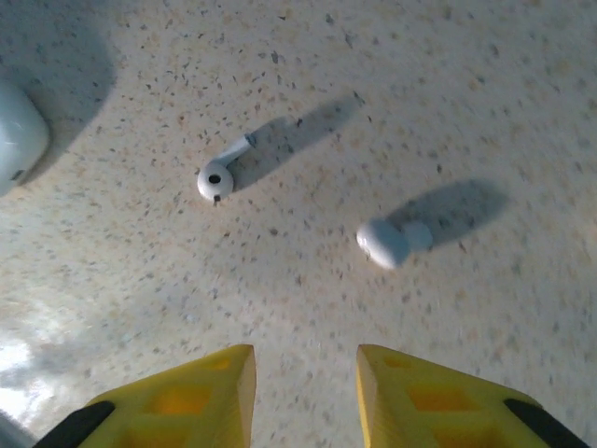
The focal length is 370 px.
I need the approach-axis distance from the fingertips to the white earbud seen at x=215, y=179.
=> 7.7 cm.
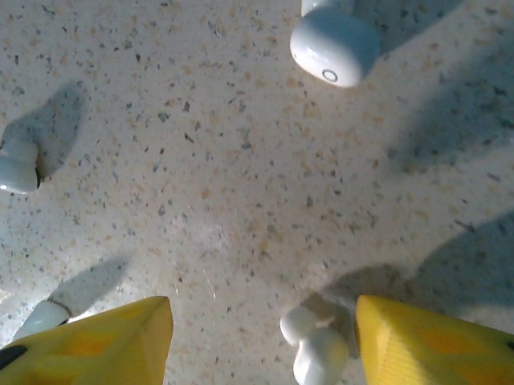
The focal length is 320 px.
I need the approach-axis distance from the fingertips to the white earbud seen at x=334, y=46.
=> 1.1 cm.
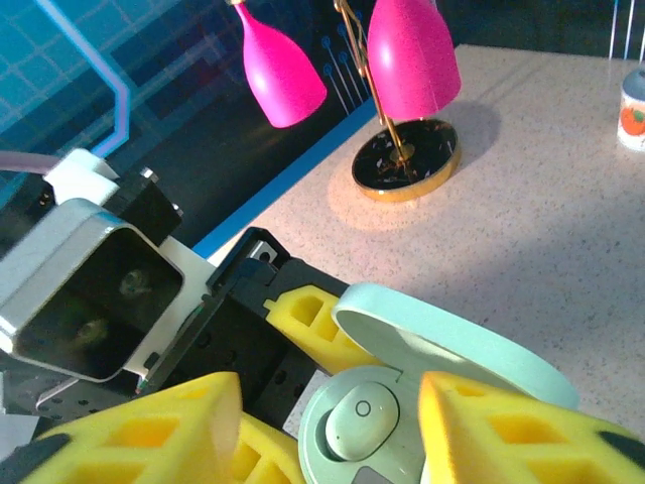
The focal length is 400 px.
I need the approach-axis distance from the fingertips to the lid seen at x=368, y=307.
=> 0.9 cm.
